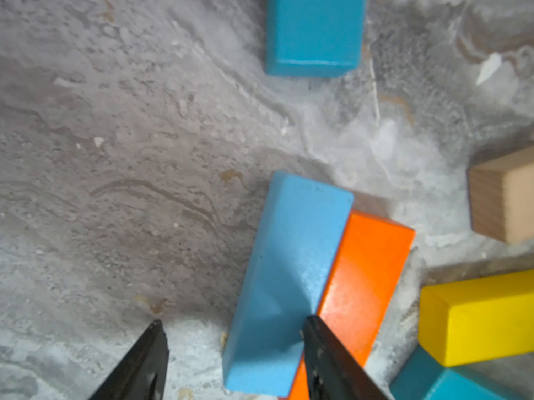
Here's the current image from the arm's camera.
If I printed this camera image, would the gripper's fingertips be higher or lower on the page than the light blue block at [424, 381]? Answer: higher
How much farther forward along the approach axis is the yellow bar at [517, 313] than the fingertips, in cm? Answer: 0.8 centimeters
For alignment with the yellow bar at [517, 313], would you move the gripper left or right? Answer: right
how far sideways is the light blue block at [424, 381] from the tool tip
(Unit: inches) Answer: right by 3.5 inches
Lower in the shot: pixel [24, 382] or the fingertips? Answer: pixel [24, 382]
